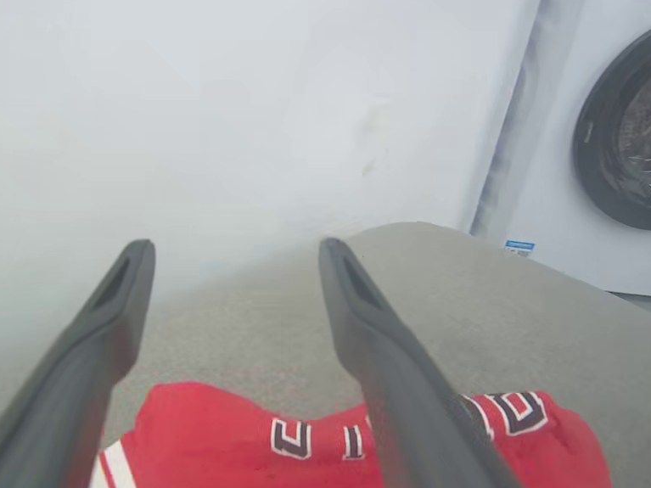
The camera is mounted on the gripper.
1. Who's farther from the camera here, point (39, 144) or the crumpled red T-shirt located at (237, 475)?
Point (39, 144)
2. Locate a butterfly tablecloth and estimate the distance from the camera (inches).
I don't see a butterfly tablecloth.
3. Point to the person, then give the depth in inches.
There isn't a person in this view.
